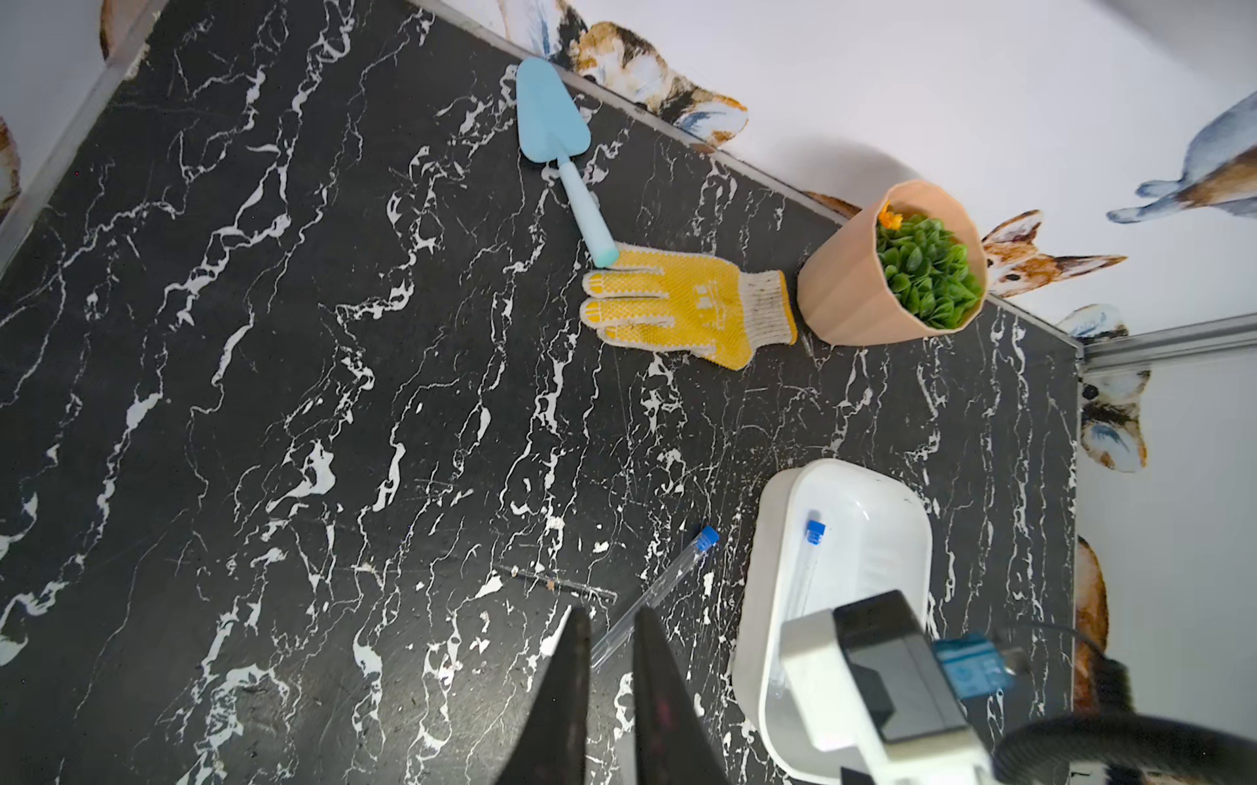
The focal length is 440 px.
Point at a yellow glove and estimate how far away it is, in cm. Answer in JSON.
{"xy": [665, 301], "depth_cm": 43.2}
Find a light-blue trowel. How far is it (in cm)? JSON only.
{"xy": [552, 123], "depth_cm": 42.5}
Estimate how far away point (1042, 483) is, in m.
0.57
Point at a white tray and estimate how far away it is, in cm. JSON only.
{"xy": [874, 543], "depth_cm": 46.2}
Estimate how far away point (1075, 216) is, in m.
0.49
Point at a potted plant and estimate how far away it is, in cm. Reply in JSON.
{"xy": [866, 303], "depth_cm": 39.9}
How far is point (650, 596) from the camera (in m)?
0.40
